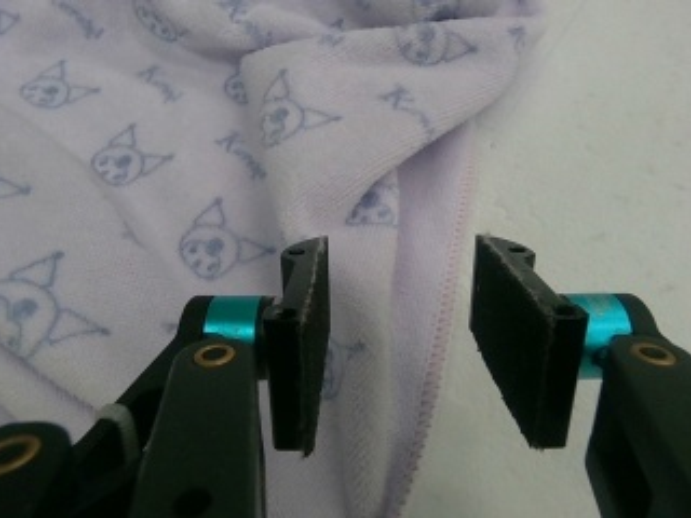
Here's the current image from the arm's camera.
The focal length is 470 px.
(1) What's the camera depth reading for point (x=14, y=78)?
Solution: roughly 18.0cm
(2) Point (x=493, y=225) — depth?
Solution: roughly 16.3cm
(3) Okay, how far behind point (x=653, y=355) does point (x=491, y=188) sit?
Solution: roughly 10.4cm
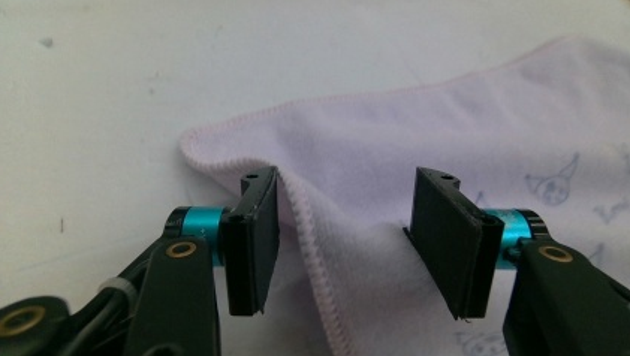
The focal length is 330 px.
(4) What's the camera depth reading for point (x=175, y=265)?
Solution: roughly 6.1cm
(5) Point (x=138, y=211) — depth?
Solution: roughly 12.2cm
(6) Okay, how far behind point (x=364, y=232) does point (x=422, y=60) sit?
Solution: roughly 10.7cm
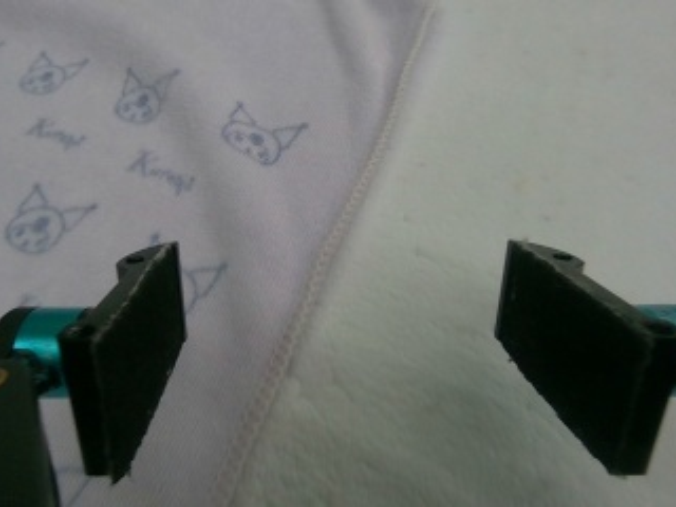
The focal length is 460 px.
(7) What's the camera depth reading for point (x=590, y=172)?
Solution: roughly 14.5cm
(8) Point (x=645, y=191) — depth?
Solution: roughly 14.1cm
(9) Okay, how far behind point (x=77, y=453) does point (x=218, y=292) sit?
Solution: roughly 2.7cm
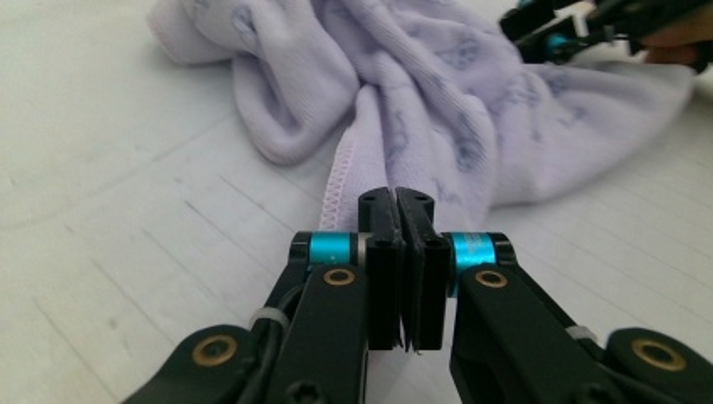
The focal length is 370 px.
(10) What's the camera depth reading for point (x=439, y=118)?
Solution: roughly 16.9cm
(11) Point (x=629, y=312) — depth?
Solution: roughly 15.1cm
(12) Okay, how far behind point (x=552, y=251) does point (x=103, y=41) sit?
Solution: roughly 6.4cm
